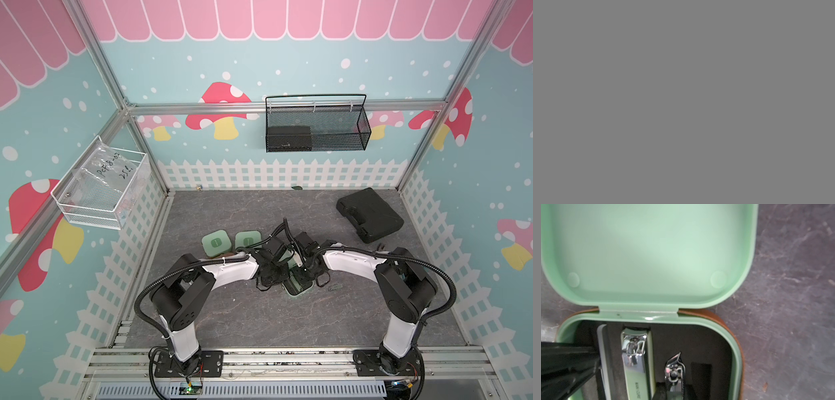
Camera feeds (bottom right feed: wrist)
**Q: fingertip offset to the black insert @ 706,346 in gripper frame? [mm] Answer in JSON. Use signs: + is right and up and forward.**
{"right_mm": 18, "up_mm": 34, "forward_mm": 7}

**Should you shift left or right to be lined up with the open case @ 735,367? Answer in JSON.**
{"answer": "right"}

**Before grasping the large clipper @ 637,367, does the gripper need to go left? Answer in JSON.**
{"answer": true}

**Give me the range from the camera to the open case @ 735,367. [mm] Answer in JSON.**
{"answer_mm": 79}

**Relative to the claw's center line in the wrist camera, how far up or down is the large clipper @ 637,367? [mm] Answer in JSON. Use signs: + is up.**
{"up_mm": 22}

